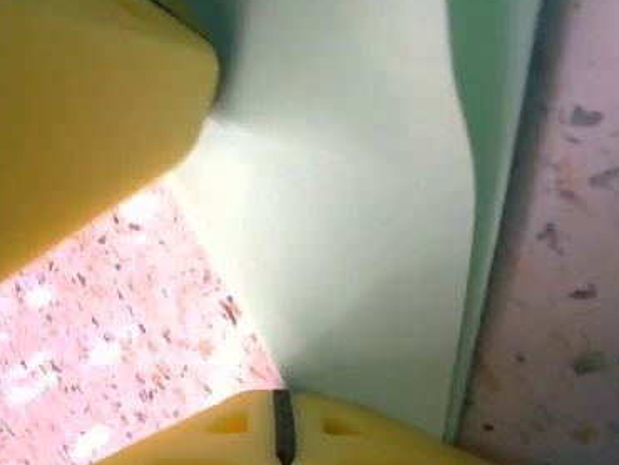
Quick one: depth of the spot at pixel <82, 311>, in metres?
0.129

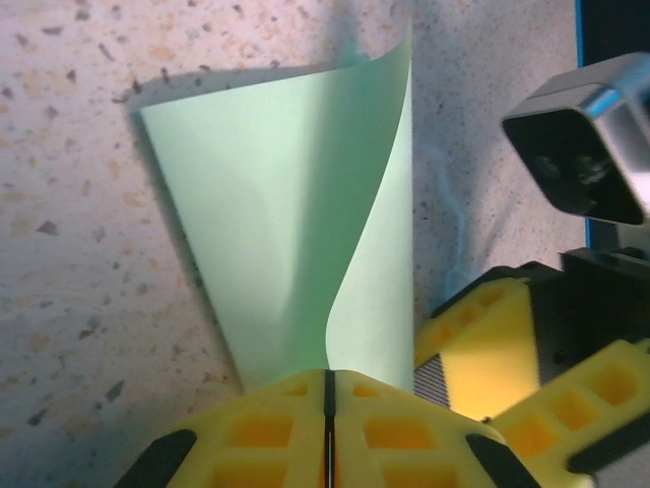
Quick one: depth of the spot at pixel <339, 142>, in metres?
0.099

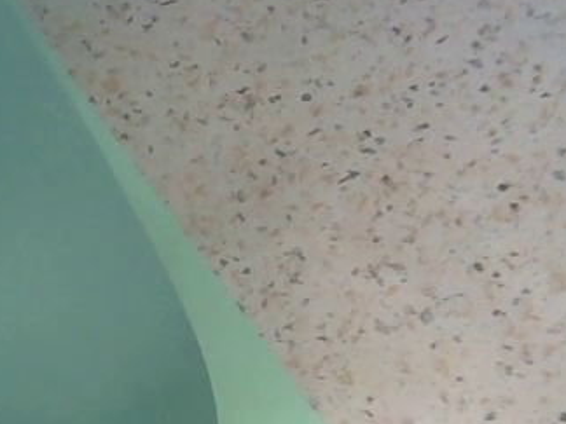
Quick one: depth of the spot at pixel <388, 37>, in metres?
0.181

